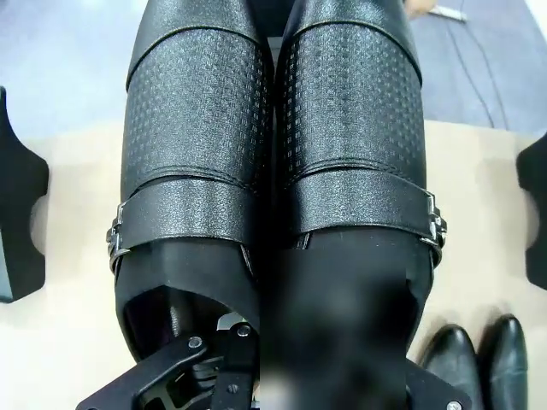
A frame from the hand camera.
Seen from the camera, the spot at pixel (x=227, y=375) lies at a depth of 85 millimetres.
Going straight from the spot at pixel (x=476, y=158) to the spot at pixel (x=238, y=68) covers 333 millimetres.
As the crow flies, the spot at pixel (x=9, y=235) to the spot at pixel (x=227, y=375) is 333 millimetres.
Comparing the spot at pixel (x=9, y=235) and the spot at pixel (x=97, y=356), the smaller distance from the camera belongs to the spot at pixel (x=9, y=235).
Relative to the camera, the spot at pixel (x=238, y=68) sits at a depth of 118 millimetres.
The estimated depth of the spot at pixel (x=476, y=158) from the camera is 320 millimetres.
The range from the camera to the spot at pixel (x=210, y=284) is 100 millimetres.
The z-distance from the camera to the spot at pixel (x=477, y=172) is 317 millimetres.
